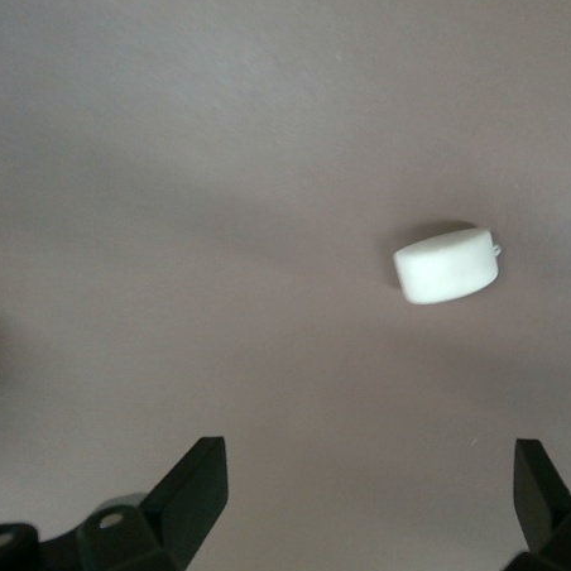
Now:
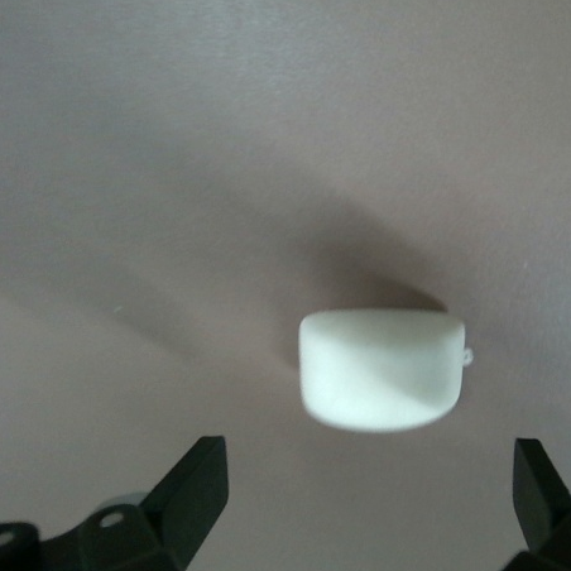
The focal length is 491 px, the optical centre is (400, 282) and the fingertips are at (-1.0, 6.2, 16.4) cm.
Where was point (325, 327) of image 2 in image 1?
[409, 252]
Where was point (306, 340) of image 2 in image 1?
[399, 262]
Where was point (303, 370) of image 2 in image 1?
[402, 279]
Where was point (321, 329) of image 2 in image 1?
[407, 253]
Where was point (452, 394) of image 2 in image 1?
[492, 271]
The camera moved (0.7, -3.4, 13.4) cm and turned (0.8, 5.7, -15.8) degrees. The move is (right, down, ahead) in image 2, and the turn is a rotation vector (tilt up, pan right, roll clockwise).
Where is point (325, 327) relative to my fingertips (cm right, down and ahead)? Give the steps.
Match in image 1: (409, 252)
Lens distortion: small
With the camera's turn undone = (409, 252) rotated by (-0.8, -5.7, 15.8) degrees = (368, 256)
Parallax in y = 256 − 327 = -71 px
Pixels from centre = 256 − 282 = -26 px
Depth = (focal length × move down − pixels from centre × move ahead) / parallax = (491 × (-3.4) − (-26) × 13.4) / (-71) = (-1669.4 − (-348.4)) / (-71) = -1321 / (-71) = 18.6 cm
Right of the camera = (x − centre x) × depth / focal length = (325 − 400) × 18.6 / 491 = -2.8 cm
Down from the camera = (y − centre y) × depth / focal length = (327 − 282) × 18.6 / 491 = 1.7 cm
From the fingertips = (right, down, depth) − fingertips = (-2.8, 1.7, 18.6) − (-1.0, 6.2, 16.4) = (-1.8, -4.5, 2.2) cm
Would the fingertips close on that exact spot? no
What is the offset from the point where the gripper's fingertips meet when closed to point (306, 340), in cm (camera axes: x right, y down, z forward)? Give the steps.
Match in image 1: (399, 262)
Lens distortion: small
With the camera's turn undone = (399, 262) rotated by (-0.8, -5.7, 15.8) degrees = (355, 262)
Parallax in y = 262 − 340 = -78 px
Pixels from centre = 262 − 282 = -20 px
Depth = (focal length × move down − pixels from centre × move ahead) / parallax = (491 × (-3.4) − (-20) × 13.4) / (-78) = (-1669.4 − (-268)) / (-78) = -1401.4 / (-78) = 18.0 cm
Right of the camera = (x − centre x) × depth / focal length = (306 − 400) × 18.0 / 491 = -3.4 cm
Down from the camera = (y − centre y) × depth / focal length = (340 − 282) × 18.0 / 491 = 2.1 cm
From the fingertips = (right, down, depth) − fingertips = (-3.4, 2.1, 18.0) − (-1.0, 6.2, 16.4) = (-2.4, -4.1, 1.6) cm
Would the fingertips close on that exact spot? no
